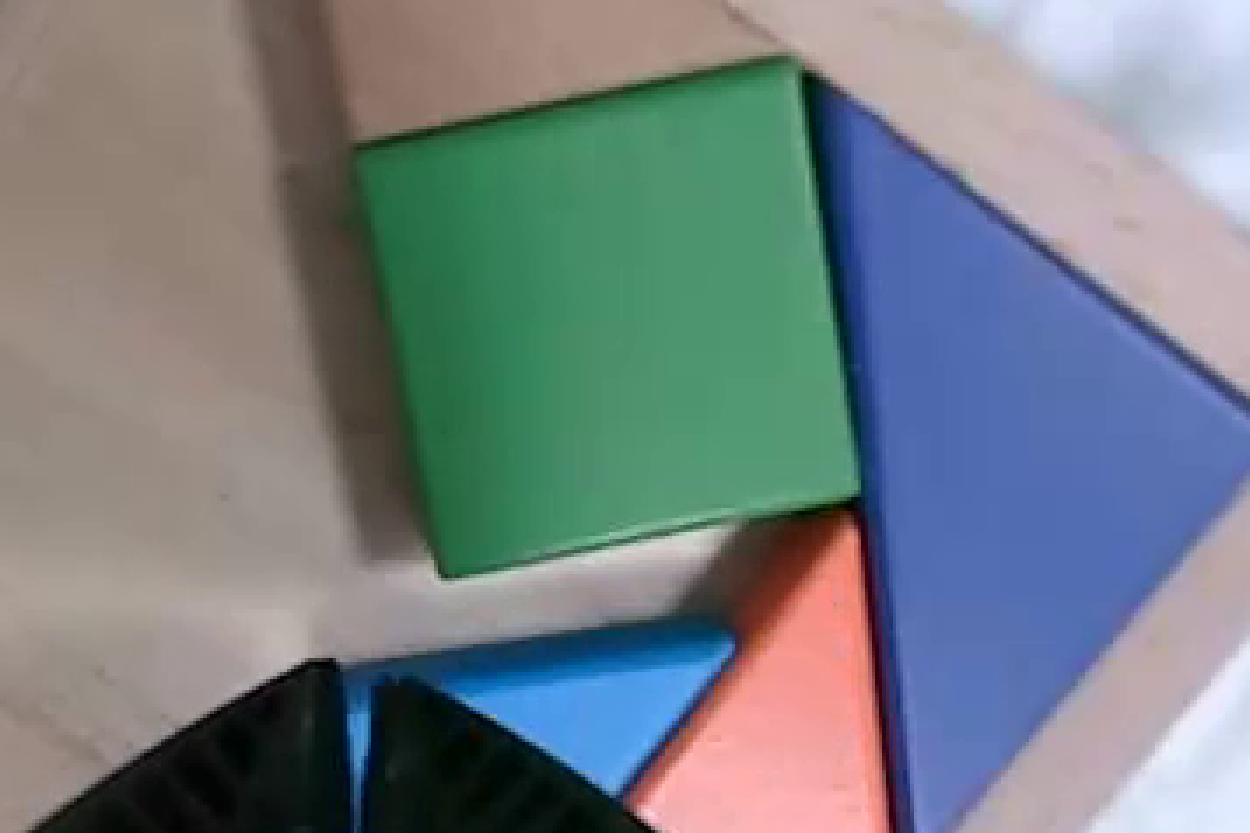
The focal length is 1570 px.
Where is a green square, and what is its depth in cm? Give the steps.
Location: (600, 264)
Edges: (573, 102), (658, 531)
Apparent size = √((658 − 573)² + (531 − 102)²) = 437 px
Actual size ≈ 3.4 cm
Depth = focal length × actual size ÷ apparent size = 1570 × 3.4 ÷ 437 = 12.2 cm
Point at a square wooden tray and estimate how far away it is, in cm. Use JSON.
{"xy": [8, 456], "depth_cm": 13.2}
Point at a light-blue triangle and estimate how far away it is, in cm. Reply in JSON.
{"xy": [600, 698], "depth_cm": 13.0}
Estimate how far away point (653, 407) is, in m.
0.124
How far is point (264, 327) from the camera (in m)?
0.130
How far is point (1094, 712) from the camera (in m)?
0.131
